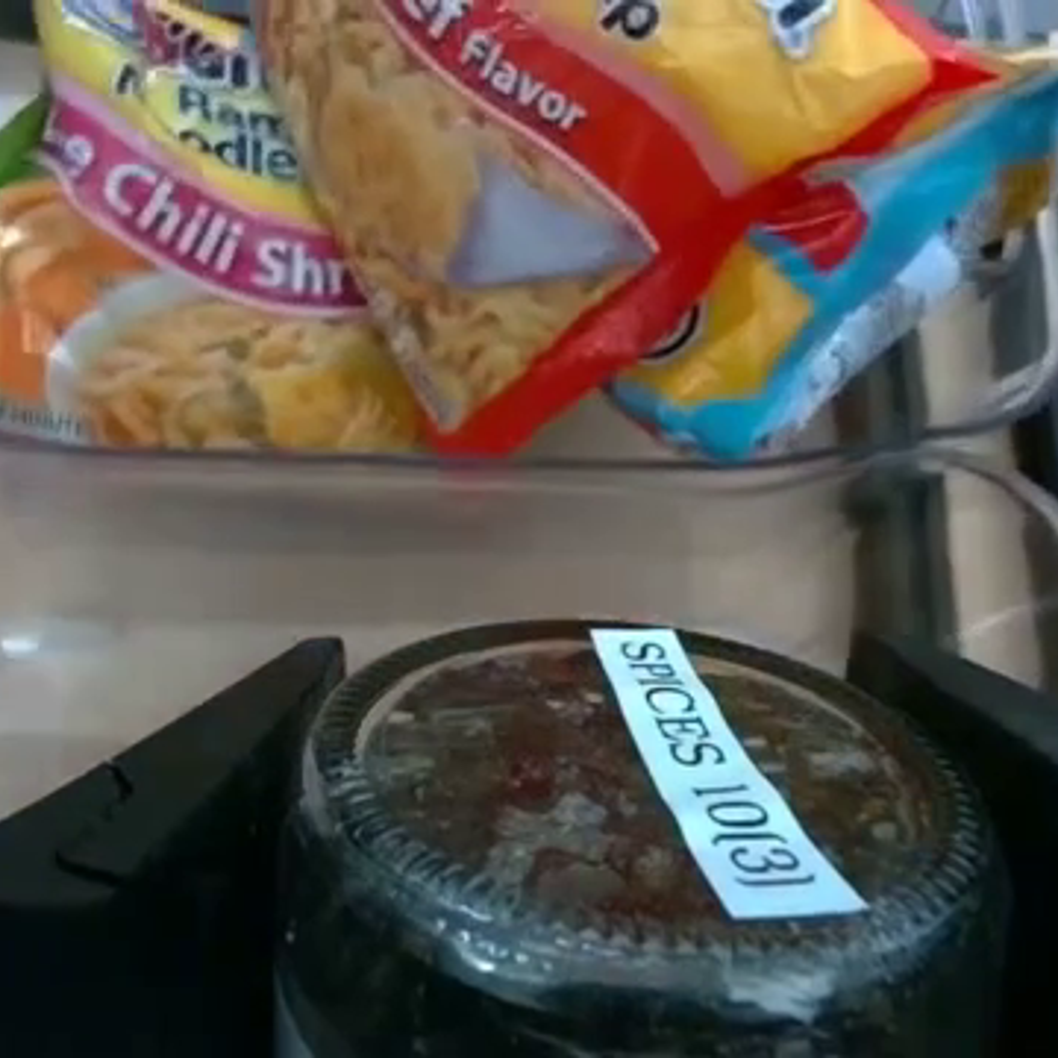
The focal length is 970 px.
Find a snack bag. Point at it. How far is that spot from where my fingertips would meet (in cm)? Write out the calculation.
Where the fingertips would meet: pixel (618, 689), depth ≈ 10.9 cm
Snack bag: pixel (130, 274), depth ≈ 18.1 cm
Ahead = object depth - fingertip depth = 18.1 - 10.9 = 7.2 cm
Right of the fingertips ≈ -8.5 cm
Down from the fingertips ≈ -6.6 cm
Straight-line distance = √(ahead² + right² + down²) = √(7.2² + (-8.5)² + (-6.6)²) = 12.9 cm
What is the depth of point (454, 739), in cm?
8.4
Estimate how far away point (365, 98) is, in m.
0.174
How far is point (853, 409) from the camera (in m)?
0.285
